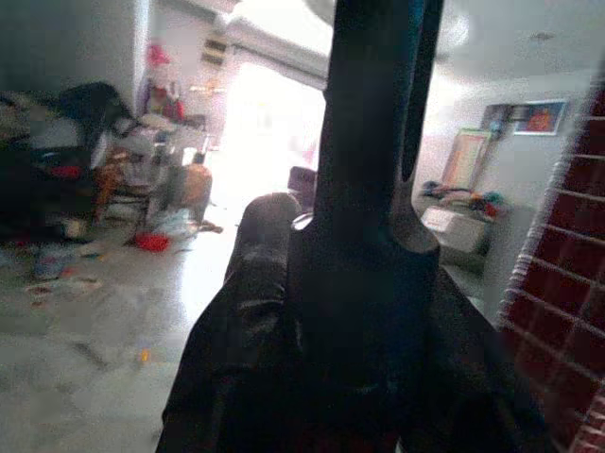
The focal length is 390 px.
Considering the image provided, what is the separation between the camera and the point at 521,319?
1.866ft

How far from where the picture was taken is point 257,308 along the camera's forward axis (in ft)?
0.212

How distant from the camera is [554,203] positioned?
56.1 cm

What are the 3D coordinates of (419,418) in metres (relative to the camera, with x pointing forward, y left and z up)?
(0.058, -0.017, -0.030)

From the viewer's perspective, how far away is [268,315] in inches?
2.53

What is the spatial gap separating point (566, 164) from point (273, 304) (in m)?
0.630

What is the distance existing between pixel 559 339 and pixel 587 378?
54mm

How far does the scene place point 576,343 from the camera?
19.34 inches

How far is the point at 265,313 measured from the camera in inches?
2.53

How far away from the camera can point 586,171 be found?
52.9 cm

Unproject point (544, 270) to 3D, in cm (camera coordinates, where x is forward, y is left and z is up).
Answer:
(55.1, -34.4, -6.9)

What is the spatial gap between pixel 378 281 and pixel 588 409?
56.6cm

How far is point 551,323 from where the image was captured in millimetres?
525

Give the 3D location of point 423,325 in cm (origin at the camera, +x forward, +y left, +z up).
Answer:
(5.9, -1.8, -1.6)

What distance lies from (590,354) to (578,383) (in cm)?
4.1

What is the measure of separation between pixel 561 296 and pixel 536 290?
1.49 inches

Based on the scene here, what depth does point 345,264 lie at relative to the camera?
0.058 metres
